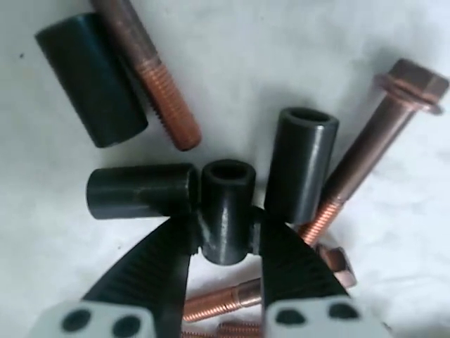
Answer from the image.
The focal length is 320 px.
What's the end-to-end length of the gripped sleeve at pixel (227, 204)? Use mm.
39 mm
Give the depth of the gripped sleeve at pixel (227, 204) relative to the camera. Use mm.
109 mm
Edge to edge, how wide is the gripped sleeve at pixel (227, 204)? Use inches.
0.7 in
